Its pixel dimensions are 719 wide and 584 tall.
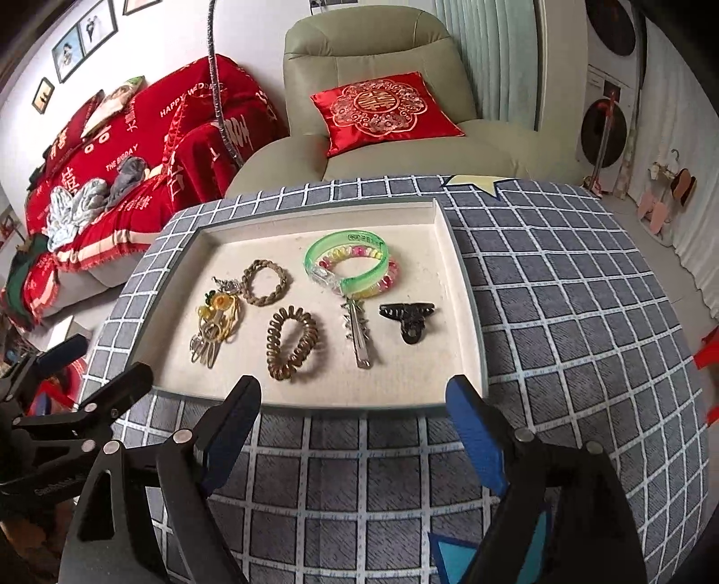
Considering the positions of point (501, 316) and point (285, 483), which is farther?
point (501, 316)

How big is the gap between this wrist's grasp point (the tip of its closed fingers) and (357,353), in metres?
0.065

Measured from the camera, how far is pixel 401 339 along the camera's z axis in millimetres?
206

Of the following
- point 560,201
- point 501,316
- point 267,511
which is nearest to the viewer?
point 267,511

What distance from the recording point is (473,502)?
12.8cm

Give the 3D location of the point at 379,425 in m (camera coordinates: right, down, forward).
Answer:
(0.018, 0.079, 0.172)

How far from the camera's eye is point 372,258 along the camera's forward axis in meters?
0.263

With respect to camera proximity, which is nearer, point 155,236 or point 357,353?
point 357,353

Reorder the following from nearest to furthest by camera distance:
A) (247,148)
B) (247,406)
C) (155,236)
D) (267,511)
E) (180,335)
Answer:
(247,406), (267,511), (180,335), (155,236), (247,148)

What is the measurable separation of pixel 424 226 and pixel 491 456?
259mm

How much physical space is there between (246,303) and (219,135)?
2.485 ft

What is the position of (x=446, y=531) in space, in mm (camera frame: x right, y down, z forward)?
(58, 137, 120)

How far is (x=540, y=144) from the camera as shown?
0.553 m

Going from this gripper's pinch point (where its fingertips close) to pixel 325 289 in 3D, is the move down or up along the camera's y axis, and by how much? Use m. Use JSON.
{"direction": "up", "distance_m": 0.051}

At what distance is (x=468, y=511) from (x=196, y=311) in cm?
29.3

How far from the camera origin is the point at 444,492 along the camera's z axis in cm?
13.7

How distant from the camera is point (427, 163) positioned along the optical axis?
57.2 cm

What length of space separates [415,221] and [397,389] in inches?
7.31

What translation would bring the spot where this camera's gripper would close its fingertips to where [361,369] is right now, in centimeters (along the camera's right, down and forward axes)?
(0.6, 0.9, 6.7)

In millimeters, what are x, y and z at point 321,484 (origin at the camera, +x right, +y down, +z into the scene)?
(-19, 114, 151)

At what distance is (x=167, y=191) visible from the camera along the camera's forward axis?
76.6 cm

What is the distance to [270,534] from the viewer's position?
130 millimetres

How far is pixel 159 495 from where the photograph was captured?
0.145 m

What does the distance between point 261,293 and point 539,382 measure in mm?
252

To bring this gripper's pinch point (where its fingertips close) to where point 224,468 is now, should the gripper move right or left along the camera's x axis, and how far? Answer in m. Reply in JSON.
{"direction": "left", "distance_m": 0.043}

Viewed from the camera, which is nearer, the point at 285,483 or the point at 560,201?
the point at 285,483

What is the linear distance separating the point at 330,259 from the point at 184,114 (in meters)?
0.930
